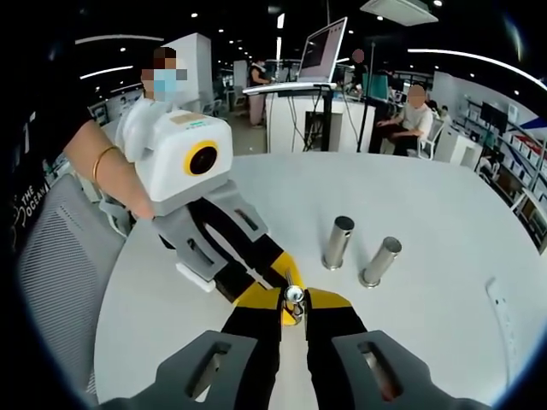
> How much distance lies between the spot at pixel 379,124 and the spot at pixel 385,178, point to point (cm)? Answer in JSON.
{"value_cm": 196.6}
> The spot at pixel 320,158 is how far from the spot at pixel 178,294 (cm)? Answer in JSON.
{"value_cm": 39.0}
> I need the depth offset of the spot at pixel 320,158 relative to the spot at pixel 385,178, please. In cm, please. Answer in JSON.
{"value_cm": 6.1}
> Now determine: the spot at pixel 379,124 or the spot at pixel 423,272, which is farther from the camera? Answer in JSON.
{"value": "spot at pixel 379,124"}
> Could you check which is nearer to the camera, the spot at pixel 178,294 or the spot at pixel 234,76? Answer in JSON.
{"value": "spot at pixel 178,294"}
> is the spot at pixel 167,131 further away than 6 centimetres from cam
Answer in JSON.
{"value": true}
